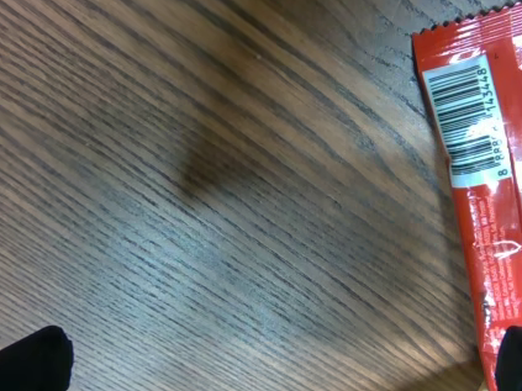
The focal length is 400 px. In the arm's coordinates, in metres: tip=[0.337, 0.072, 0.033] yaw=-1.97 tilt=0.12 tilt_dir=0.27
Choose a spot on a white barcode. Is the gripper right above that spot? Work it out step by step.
White barcode: pixel (469, 122)
Spot straight below the gripper: (284, 268)
Offset right in the image ~ 0.049 m
Offset up in the image ~ 0.050 m
Image right, in the arm's axes = (cos(yaw), sin(yaw)) = (cos(-1.97), sin(-1.97)) = (-0.389, -0.921)
Image up, in the arm's axes = (-sin(yaw), cos(yaw)) = (0.921, -0.389)
Move = offset right * image right + offset up * image up = 0.049 * (-0.389, -0.921) + 0.050 * (0.921, -0.389) = (0.027, -0.065) m
New position = tip + move = (0.337, 0.072) + (0.027, -0.065) = (0.364, 0.007) m
Distance to move = sqrt(0.027**2 + (-0.065)**2) = 0.070 m
Lined up (within 0.02 m)? 0.070 >= 0.02, so no
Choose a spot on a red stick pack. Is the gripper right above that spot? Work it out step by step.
Red stick pack: pixel (486, 56)
Spot straight below the gripper: (284, 268)
Offset right in the image ~ 0.051 m
Offset up in the image ~ 0.067 m
Image right, in the arm's axes = (cos(yaw), sin(yaw)) = (cos(-1.97), sin(-1.97)) = (-0.389, -0.921)
Image up, in the arm's axes = (-sin(yaw), cos(yaw)) = (0.921, -0.389)
Move = offset right * image right + offset up * image up = 0.051 * (-0.389, -0.921) + 0.067 * (0.921, -0.389) = (0.042, -0.073) m
New position = tip + move = (0.337, 0.072) + (0.042, -0.073) = (0.379, -0.001) m
Distance to move = sqrt(0.042**2 + (-0.073)**2) = 0.084 m
Lined up (within 0.02 m)? 0.084 >= 0.02, so no
